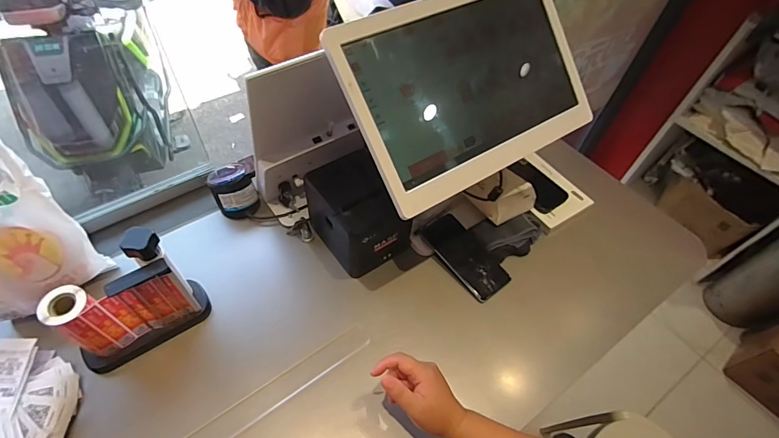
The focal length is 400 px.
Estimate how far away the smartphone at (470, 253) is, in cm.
70.1
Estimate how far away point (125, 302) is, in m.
0.525
